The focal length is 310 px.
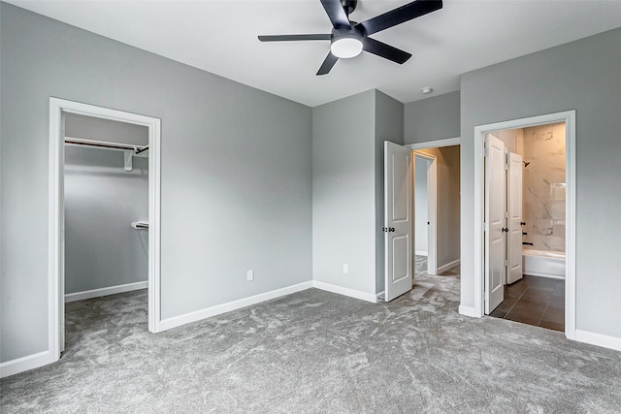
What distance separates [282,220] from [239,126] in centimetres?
136

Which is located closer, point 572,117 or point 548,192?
point 572,117

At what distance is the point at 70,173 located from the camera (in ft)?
12.9

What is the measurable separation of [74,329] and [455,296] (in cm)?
439

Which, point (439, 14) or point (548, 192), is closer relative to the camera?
point (439, 14)

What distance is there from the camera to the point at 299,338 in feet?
9.45

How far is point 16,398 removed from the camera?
1996mm

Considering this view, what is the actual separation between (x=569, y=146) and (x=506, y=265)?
2373 millimetres

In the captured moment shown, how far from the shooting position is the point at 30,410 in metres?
1.89

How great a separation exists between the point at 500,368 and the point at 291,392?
1571 millimetres

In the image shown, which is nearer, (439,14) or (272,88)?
(439,14)

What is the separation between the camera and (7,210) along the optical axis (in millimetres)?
2281

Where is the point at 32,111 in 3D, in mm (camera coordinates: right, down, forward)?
(-2122, -733, 2381)

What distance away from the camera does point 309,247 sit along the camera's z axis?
464 cm

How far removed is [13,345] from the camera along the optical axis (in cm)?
230

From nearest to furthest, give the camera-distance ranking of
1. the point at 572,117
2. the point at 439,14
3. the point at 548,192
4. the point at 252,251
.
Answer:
the point at 439,14, the point at 572,117, the point at 252,251, the point at 548,192

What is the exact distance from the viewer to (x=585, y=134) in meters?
2.77

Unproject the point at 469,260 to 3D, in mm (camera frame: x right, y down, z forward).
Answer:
(1756, 591, 3451)

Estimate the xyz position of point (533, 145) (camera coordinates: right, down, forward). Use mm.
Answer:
(4165, -1143, 5832)

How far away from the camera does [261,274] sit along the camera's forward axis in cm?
400

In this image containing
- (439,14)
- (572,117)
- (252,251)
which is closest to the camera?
(439,14)

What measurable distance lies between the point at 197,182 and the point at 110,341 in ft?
5.50

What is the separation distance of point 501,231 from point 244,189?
3.24 meters
